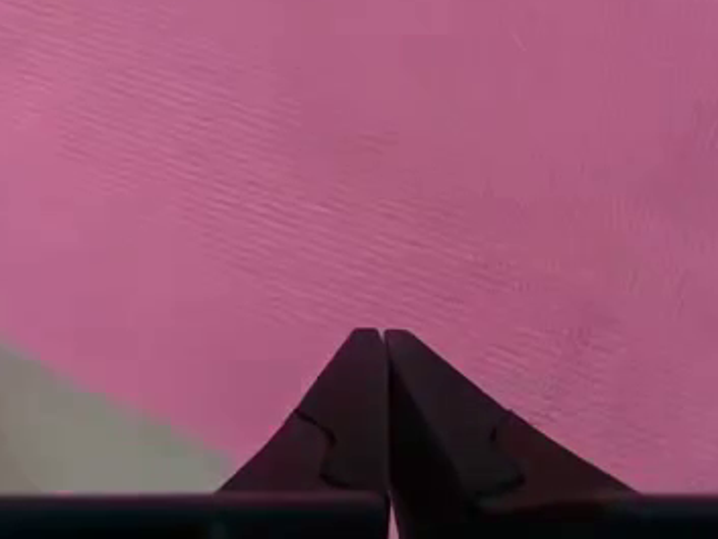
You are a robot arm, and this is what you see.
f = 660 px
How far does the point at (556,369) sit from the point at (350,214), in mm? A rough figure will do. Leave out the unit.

56

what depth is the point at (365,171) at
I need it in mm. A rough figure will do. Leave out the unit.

151

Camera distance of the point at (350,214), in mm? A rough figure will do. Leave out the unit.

151

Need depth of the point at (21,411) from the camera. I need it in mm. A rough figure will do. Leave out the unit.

163

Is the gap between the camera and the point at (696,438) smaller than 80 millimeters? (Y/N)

N.

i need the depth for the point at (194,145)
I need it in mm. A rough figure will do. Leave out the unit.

157

